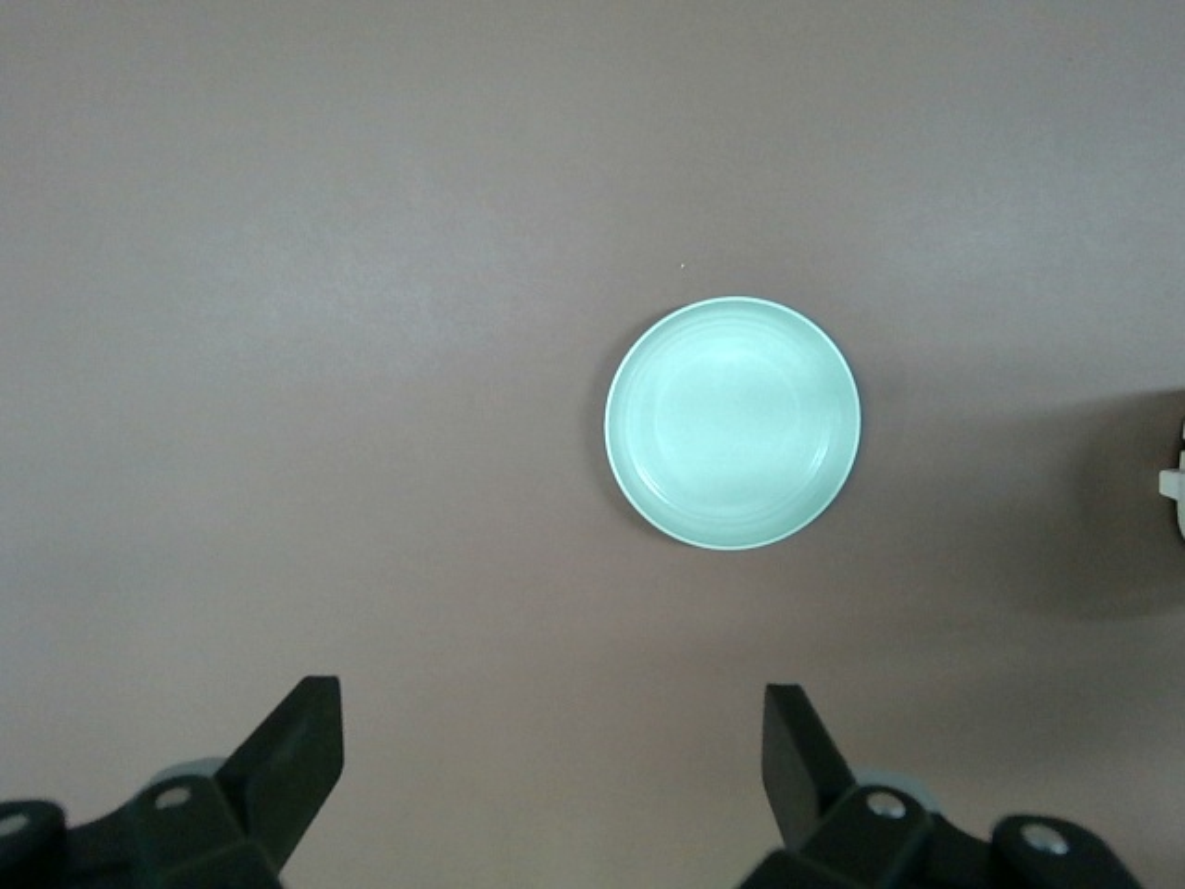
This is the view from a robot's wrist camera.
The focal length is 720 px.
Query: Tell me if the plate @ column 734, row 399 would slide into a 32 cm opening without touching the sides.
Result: Yes.
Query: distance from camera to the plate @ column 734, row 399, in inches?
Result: 21.1 in.
